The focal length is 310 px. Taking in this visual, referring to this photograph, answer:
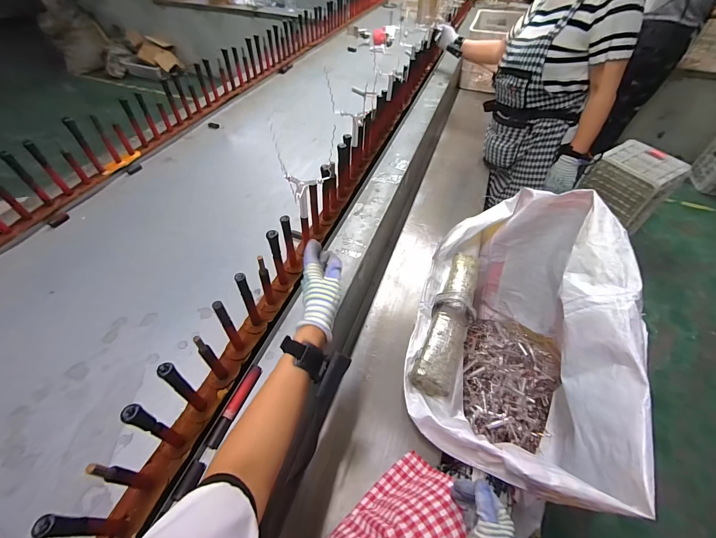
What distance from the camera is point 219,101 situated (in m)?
1.172

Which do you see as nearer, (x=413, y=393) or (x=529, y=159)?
(x=413, y=393)

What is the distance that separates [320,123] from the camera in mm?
1141

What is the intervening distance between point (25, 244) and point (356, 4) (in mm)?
2304

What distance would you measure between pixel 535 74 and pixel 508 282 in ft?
2.297

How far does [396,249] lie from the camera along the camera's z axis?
99.1 centimetres

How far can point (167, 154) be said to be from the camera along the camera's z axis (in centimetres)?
97.7

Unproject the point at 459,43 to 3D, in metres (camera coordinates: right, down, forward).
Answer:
(0.458, -1.014, 1.414)

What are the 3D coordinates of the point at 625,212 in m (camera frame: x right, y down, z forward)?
(1.445, -0.302, 1.699)

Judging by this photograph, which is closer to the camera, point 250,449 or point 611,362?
point 250,449

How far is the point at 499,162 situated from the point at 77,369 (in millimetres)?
1416

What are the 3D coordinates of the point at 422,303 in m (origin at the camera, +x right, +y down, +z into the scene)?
(0.170, 0.091, 0.830)

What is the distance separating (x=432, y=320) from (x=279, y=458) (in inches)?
20.02

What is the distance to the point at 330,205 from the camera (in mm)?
784

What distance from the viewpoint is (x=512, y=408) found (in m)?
0.992

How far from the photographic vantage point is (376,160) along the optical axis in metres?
0.980

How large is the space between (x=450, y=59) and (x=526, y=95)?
0.694 metres

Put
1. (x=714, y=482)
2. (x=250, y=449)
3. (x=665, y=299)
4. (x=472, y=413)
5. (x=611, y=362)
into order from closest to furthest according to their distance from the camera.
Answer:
1. (x=250, y=449)
2. (x=611, y=362)
3. (x=472, y=413)
4. (x=714, y=482)
5. (x=665, y=299)

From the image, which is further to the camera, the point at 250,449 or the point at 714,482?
the point at 714,482

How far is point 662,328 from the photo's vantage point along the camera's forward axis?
1622 millimetres

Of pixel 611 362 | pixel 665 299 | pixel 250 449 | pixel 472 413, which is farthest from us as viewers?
pixel 665 299

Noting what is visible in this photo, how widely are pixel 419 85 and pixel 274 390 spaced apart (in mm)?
1414

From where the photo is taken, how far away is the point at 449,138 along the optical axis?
57.03 inches
